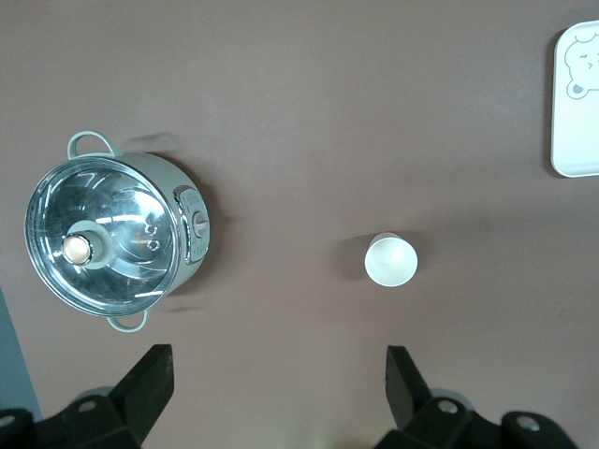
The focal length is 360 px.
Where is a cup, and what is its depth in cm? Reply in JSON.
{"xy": [391, 259], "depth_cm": 54.4}
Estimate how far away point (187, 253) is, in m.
0.540
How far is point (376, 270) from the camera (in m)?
0.547
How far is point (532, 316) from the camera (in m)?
0.623
